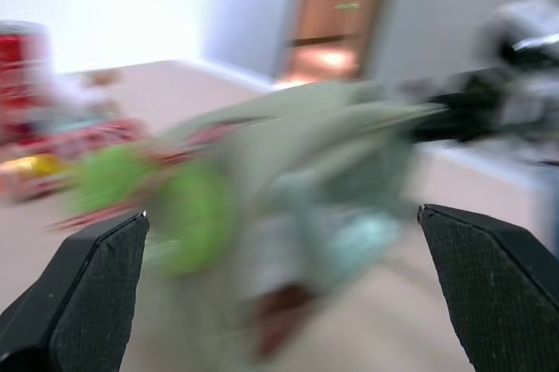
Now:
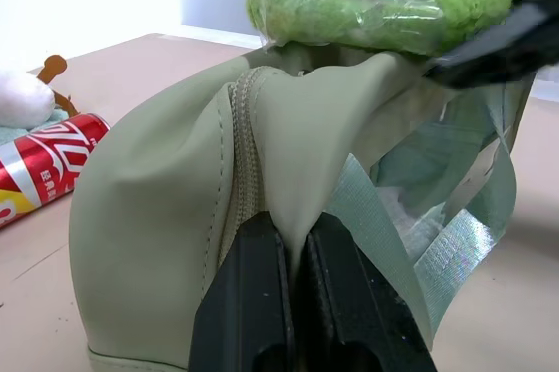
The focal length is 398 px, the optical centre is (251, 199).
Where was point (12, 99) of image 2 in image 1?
[67, 98]
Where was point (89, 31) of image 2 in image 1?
[121, 49]
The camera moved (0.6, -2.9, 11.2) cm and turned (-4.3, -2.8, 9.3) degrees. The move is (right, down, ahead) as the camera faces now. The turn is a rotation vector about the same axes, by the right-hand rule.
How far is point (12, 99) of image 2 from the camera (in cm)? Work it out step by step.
Same point in image 1: (67, 98)
Lens distortion: small
Without the rotation = (67, 98) rotated by (4.3, 2.8, -9.3) degrees = (71, 98)
Shift in x = 71 − 12 = 59 px
Pixels from centre = 71 − 251 = -180 px
Depth = (focal length × move right − pixels from centre × move ahead) ÷ shift = (398 × 0.6 − (-180) × 11.2) ÷ 59 = (238.8 − (-2016)) ÷ 59 = 2254.8 ÷ 59 = 38.2 cm
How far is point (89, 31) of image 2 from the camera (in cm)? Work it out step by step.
Same point in image 1: (121, 49)
Lens distortion: small
Without the rotation = (121, 49) rotated by (4.3, 2.8, -9.3) degrees = (114, 39)
Shift in x = 114 − 89 = 25 px
Pixels from centre = 114 − 251 = -137 px
Depth = (focal length × move right − pixels from centre × move ahead) ÷ shift = (398 × 0.6 − (-137) × 11.2) ÷ 25 = (238.8 − (-1534.4)) ÷ 25 = 1773.2 ÷ 25 = 70.9 cm
